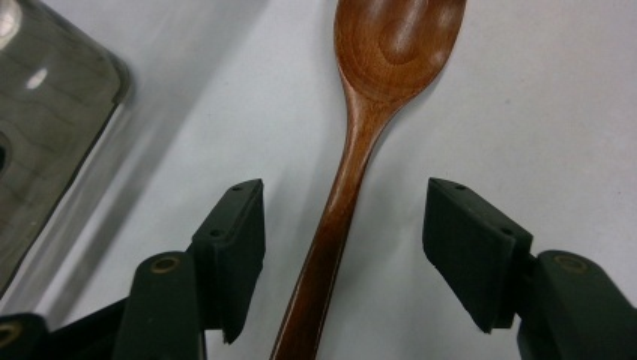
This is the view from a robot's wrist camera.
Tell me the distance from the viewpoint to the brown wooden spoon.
10.6 cm.
